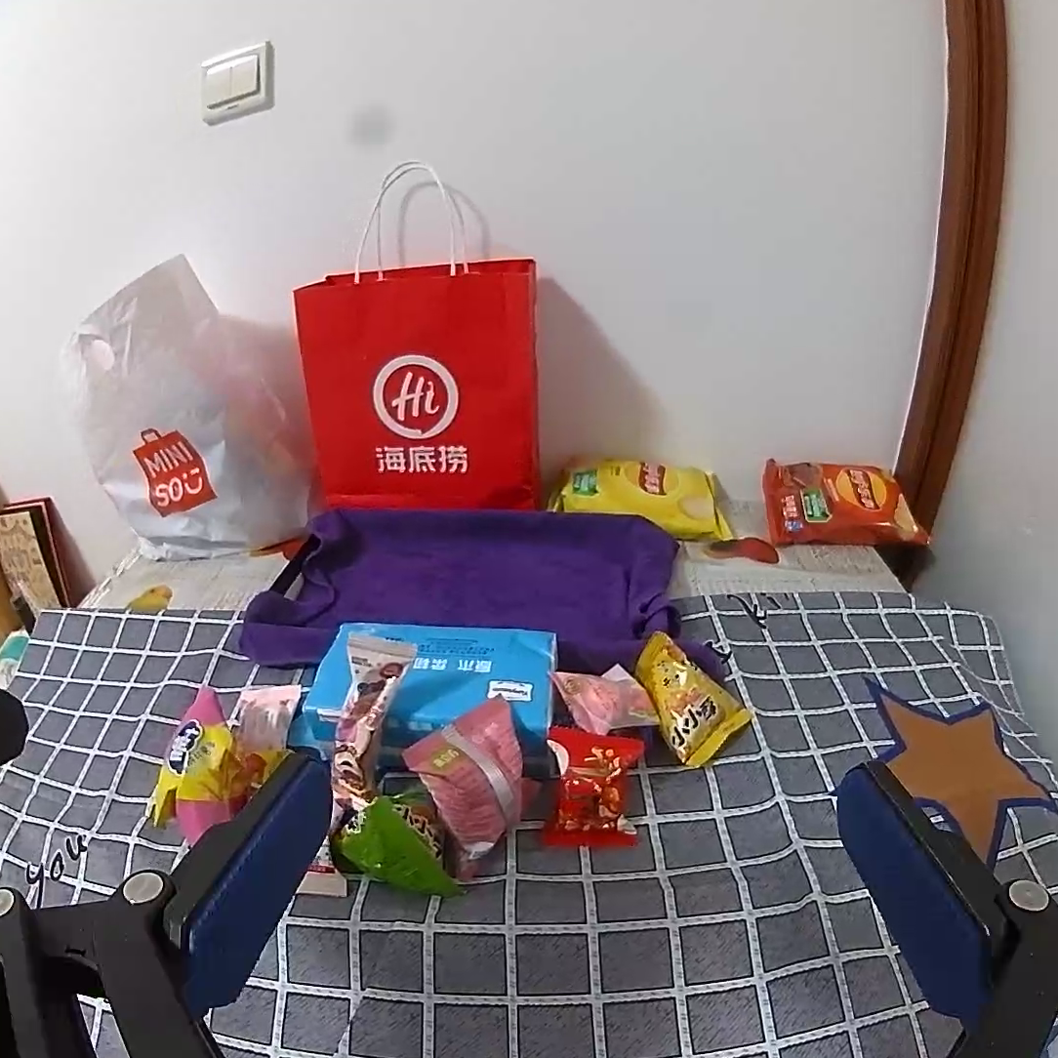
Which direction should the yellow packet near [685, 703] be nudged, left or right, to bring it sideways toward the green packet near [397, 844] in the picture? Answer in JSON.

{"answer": "left"}

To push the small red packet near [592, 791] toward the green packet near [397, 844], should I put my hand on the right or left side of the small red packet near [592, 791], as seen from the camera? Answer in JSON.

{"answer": "right"}

